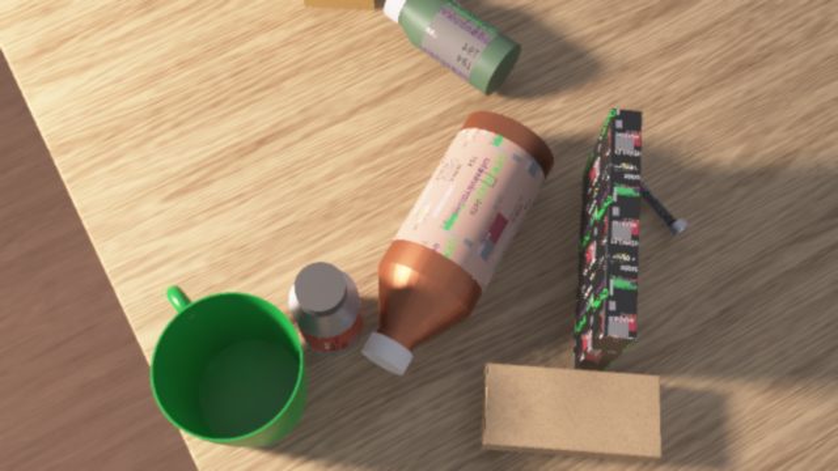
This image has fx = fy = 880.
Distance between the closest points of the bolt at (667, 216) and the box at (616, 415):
103 millimeters
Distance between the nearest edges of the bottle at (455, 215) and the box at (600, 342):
25 millimeters
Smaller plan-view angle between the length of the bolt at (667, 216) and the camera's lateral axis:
53°
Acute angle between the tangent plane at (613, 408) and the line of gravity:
90°
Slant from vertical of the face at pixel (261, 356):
90°
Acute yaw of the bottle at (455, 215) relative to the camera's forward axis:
28°
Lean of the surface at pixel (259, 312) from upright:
4°
